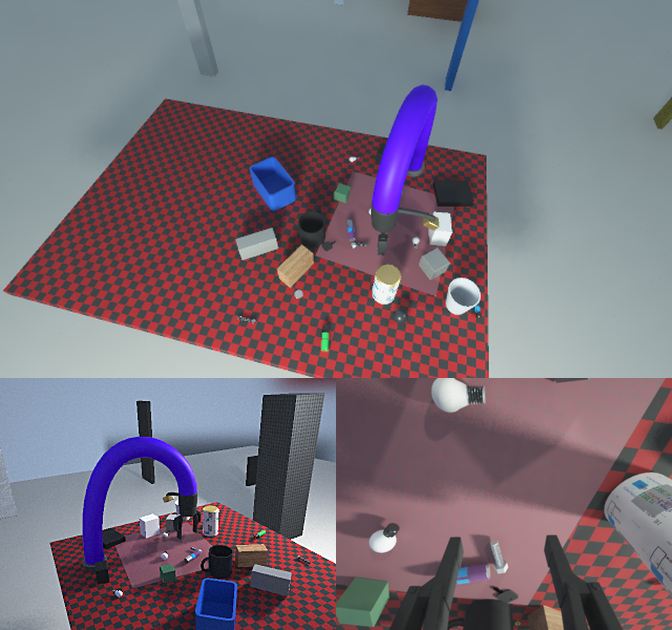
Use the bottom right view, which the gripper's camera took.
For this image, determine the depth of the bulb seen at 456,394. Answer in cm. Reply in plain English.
Its depth is about 11.8 centimeters.
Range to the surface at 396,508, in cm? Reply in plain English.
It's about 18.9 centimeters away.
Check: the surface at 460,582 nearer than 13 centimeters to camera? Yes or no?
No.
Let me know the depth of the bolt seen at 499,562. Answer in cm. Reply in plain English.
Approximately 22.2 centimeters.
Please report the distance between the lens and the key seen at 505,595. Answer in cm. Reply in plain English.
That's 27.8 centimeters.
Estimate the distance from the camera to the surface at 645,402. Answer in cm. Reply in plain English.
Around 14.1 centimeters.
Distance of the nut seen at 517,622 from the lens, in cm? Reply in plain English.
32.5 centimeters.
